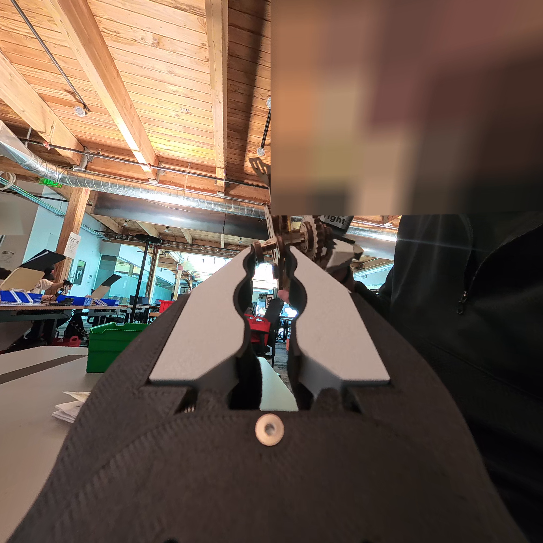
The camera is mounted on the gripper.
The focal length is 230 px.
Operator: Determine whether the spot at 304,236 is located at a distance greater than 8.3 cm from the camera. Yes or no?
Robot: Yes
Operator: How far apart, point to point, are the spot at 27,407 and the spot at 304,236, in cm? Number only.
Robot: 50
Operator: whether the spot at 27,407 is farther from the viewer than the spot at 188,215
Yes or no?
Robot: No
